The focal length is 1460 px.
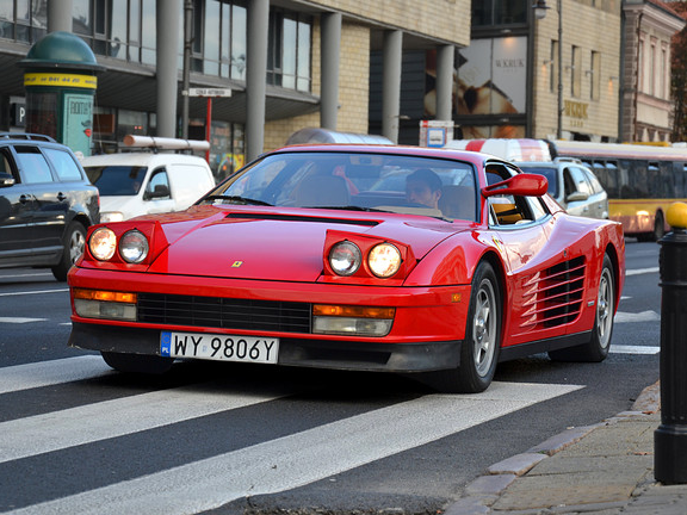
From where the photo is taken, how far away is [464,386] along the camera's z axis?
25.2 ft

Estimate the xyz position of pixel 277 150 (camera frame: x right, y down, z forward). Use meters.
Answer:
(-0.40, -0.65, 8.88)

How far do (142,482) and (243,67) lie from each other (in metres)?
42.4

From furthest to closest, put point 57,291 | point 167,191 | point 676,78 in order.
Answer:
point 676,78, point 167,191, point 57,291

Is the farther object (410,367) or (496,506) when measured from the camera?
(410,367)

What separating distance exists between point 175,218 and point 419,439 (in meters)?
2.16

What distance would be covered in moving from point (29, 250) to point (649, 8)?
64475 mm

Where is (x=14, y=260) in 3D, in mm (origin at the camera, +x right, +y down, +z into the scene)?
(-3799, 34, 16854)

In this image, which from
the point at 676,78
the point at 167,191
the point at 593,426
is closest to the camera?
the point at 593,426

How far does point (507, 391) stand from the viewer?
315 inches

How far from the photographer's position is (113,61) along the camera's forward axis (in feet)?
130

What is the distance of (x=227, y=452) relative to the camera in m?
5.82

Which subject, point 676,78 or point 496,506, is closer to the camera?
point 496,506

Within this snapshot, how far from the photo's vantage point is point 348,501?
4.90 metres

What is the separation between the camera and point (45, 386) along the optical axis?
297 inches

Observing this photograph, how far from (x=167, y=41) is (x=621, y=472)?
36.1 m

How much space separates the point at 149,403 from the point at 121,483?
1.95 meters

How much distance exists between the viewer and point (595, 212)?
2914 cm

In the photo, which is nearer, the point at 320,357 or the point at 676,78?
the point at 320,357

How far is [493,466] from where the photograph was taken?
17.9 ft

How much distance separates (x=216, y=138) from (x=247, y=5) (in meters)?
4.54

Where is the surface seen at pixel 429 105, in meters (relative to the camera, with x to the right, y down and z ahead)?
(4.13, -7.27, 69.86)

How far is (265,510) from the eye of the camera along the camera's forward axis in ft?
15.6
